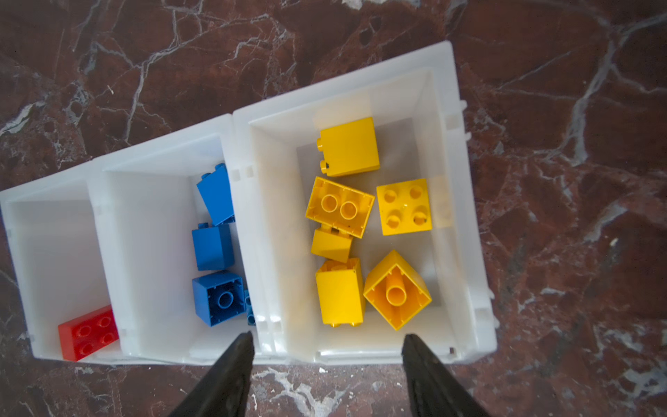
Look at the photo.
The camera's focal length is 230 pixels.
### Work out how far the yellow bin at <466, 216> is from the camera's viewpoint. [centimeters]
11.4 cm

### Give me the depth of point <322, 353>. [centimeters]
17.2 cm

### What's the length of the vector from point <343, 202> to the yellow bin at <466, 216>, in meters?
0.091 m

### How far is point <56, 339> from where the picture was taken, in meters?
0.219 m

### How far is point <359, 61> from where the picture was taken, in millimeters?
195 mm

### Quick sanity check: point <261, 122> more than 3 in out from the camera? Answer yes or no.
yes

